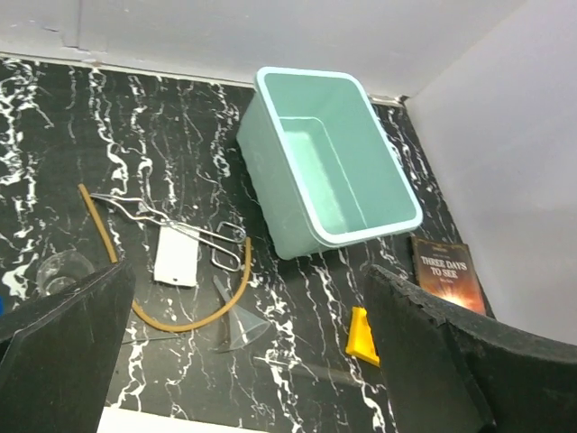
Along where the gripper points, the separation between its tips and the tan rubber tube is 5.3 inches.
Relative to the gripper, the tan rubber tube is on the left.
